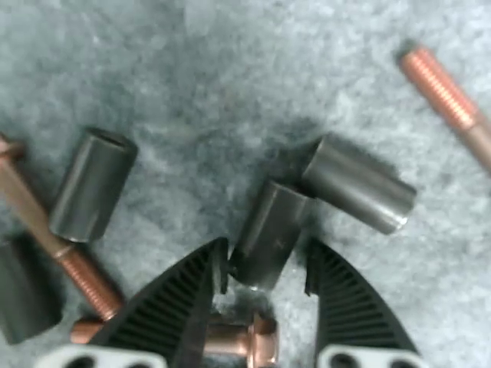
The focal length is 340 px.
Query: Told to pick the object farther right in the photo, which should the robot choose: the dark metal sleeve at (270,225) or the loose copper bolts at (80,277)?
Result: the dark metal sleeve
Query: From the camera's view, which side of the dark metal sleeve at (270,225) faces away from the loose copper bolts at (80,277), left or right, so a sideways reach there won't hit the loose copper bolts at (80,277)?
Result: right
